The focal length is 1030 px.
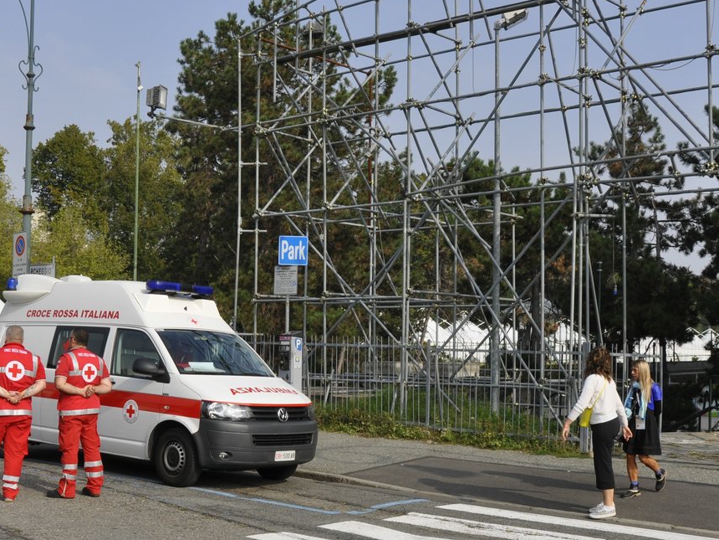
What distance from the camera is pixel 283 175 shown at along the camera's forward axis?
3184cm

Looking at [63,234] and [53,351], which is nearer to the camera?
[53,351]

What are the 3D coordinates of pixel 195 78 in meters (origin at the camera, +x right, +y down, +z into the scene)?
(-5.95, -6.91, 37.33)

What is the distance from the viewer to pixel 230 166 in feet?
114

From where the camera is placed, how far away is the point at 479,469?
534 inches

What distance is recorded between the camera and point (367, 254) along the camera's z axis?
31502 mm

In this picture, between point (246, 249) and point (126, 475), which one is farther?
point (246, 249)

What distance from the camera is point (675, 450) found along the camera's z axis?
15.9m

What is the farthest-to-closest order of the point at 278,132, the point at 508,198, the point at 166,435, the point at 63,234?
1. the point at 63,234
2. the point at 508,198
3. the point at 278,132
4. the point at 166,435

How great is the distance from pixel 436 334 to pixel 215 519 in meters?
10.7

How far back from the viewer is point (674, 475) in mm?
13040

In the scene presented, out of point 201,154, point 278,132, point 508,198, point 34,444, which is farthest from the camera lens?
point 201,154

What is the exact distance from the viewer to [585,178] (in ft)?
53.8

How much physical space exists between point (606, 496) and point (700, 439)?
8.14 m

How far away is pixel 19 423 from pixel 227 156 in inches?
1035

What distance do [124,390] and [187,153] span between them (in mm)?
30097

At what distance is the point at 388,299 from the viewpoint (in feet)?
61.8

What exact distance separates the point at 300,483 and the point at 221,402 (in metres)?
1.90

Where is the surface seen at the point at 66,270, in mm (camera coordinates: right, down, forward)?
(-14454, -13, 50191)

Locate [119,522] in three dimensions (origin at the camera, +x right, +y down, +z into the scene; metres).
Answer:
(-2.13, 2.23, 8.94)

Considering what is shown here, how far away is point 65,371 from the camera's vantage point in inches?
391

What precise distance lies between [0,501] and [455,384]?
874cm

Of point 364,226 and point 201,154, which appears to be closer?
point 364,226
